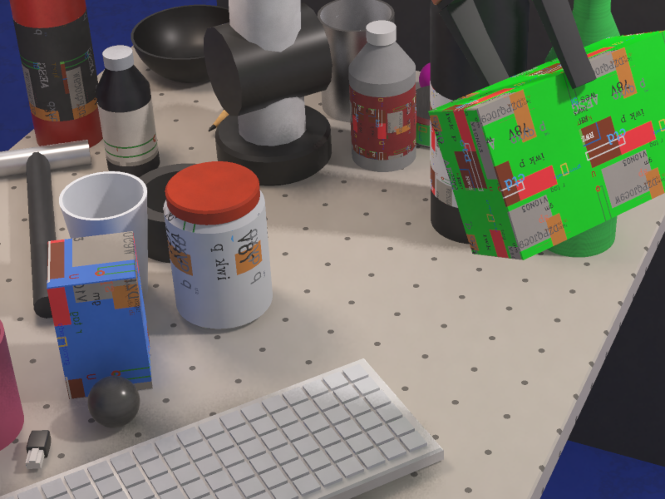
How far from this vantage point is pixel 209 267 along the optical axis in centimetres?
121.6

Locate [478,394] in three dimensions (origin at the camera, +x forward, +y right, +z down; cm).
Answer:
(118.0, 12.2, 12.2)

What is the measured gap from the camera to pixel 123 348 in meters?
1.173

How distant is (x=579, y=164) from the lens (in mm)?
938

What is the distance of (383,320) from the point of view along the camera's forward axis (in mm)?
1265

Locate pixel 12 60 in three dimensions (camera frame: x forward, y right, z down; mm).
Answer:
(3131, -713, -421)

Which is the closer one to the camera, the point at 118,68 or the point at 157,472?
the point at 157,472

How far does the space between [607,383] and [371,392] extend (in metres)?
0.902

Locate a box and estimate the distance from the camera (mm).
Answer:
[557,148], 929 mm

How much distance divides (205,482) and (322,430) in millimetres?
106

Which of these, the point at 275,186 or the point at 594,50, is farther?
the point at 275,186

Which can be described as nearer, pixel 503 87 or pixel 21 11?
pixel 503 87

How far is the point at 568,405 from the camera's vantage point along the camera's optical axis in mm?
1164

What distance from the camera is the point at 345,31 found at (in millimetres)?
1483

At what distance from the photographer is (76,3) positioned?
56.59 inches

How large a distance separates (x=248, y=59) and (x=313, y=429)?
0.417 m

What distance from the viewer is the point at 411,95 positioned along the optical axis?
4.683 feet

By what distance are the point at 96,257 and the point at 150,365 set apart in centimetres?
11.8

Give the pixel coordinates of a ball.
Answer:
(113, 402)
